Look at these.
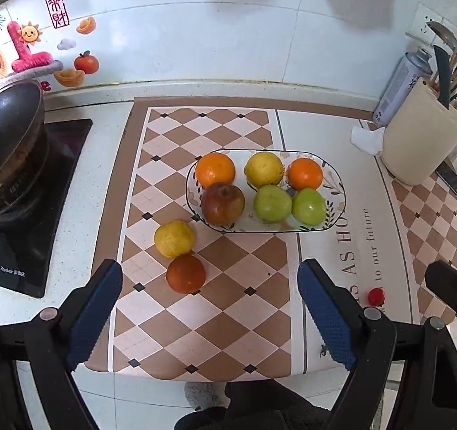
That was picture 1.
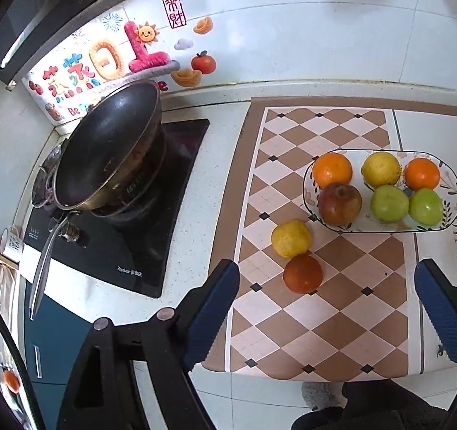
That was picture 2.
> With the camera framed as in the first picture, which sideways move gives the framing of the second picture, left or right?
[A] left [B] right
A
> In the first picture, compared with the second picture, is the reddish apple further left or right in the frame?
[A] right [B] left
B
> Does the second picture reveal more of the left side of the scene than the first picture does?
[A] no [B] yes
B
